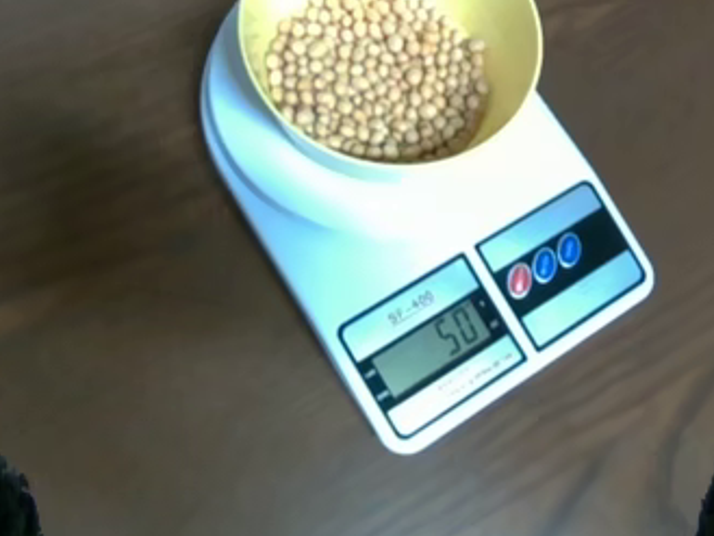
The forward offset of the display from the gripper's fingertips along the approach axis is 19 cm.
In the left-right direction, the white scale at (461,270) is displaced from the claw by 4 cm to the right.
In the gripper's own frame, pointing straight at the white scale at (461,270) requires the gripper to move down.
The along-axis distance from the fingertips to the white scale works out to 21 cm.
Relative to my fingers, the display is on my right.
